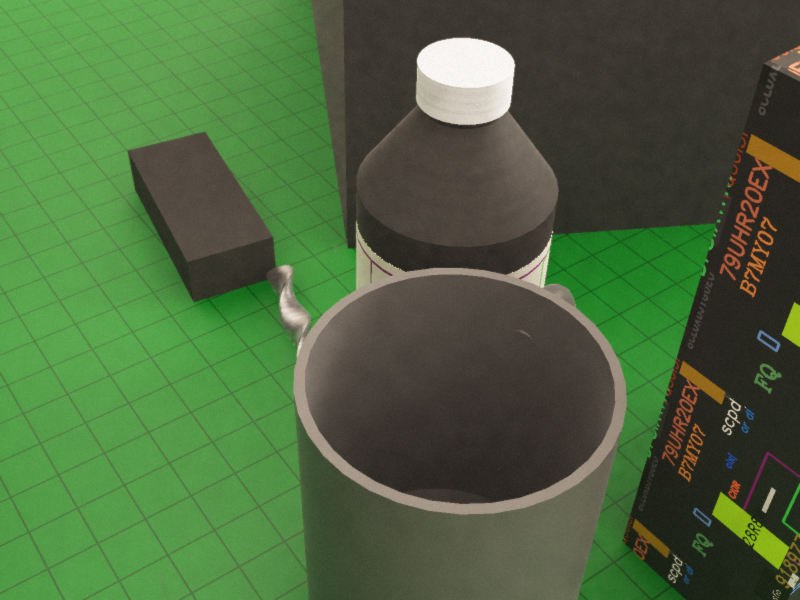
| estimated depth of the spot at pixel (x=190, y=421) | 403 millimetres. |
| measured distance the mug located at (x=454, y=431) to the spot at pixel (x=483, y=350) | 42 millimetres. |
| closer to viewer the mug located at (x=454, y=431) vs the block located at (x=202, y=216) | The mug. |
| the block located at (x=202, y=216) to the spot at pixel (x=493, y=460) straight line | 184 millimetres. |
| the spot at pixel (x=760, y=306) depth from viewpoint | 266 millimetres. |
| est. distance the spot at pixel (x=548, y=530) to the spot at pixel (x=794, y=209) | 99 millimetres. |
